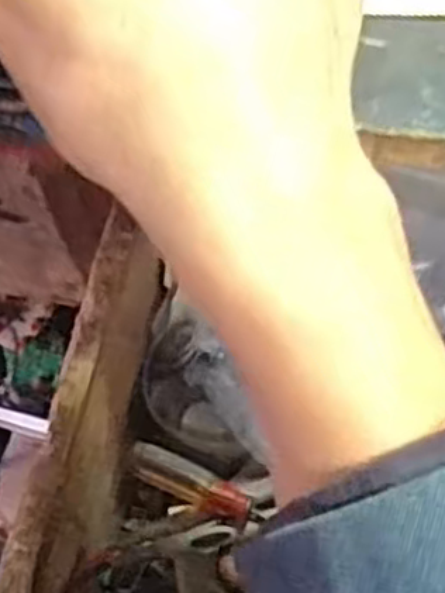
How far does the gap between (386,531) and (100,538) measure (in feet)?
0.82

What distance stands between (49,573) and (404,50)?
0.792ft

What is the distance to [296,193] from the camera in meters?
0.20

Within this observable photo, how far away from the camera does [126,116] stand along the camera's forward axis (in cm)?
20.6

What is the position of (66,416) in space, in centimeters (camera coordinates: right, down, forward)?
(-6.3, 4.9, 38.1)

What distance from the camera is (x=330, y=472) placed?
197 millimetres

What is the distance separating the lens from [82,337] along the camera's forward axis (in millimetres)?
395

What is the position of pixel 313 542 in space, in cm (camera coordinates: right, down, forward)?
(1.9, 5.3, 19.7)

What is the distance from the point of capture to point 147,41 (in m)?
0.20

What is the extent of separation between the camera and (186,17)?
8.09 inches

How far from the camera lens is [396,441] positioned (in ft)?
0.64

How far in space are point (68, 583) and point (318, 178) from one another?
0.25 metres

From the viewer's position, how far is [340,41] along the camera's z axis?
0.23 meters

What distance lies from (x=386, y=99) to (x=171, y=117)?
0.453 ft

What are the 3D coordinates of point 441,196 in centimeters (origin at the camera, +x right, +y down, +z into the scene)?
(10.0, -4.5, 43.1)

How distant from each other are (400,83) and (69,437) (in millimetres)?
186

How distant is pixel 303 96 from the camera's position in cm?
21.5

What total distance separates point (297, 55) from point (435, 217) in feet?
0.73
